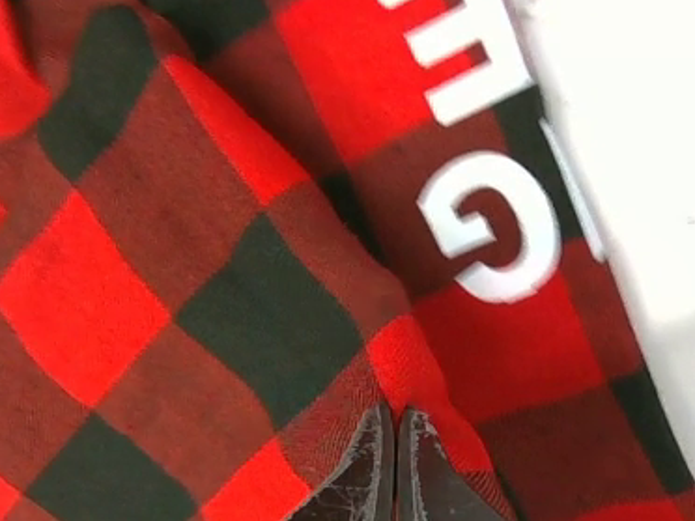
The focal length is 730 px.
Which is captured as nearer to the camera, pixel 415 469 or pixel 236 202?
pixel 415 469

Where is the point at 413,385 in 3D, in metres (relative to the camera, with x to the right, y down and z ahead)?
(0.014, 0.027, 0.153)

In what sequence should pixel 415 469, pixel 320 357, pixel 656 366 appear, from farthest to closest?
pixel 656 366
pixel 320 357
pixel 415 469

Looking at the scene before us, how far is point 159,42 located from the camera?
168mm

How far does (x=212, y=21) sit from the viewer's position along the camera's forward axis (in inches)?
7.21

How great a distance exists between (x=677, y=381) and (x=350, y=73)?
0.375 feet

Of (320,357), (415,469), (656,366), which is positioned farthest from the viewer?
(656,366)

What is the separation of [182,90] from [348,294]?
57 mm

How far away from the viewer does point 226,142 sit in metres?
0.163

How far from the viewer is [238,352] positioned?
17.5 centimetres

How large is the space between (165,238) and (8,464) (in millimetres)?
84

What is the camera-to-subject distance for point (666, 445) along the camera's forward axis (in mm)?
182

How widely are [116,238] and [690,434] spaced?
0.155 metres

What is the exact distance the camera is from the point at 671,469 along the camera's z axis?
7.17 inches

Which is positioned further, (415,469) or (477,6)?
(477,6)

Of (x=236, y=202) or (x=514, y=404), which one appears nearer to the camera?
(x=236, y=202)

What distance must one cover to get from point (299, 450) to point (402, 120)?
0.081 meters

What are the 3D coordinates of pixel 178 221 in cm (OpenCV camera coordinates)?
(-3.8, -0.9, 17.3)

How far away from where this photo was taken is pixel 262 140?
0.166 m

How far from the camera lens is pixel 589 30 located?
0.564ft

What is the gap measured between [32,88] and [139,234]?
1.82 inches

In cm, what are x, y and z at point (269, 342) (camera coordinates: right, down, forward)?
(-1.8, 1.9, 17.0)

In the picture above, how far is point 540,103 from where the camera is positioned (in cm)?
16.7
